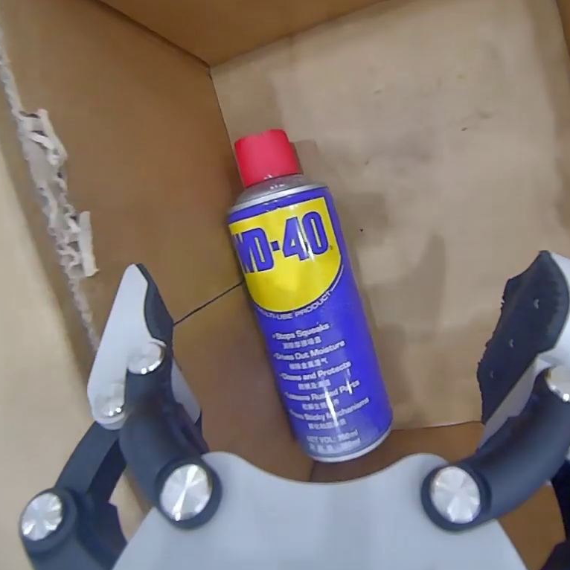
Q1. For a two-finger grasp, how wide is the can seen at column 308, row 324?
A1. 2.4 inches

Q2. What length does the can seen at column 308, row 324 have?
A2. I make the can seen at column 308, row 324 about 7.6 inches.

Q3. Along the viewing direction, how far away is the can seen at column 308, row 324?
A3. That's 7.6 inches.

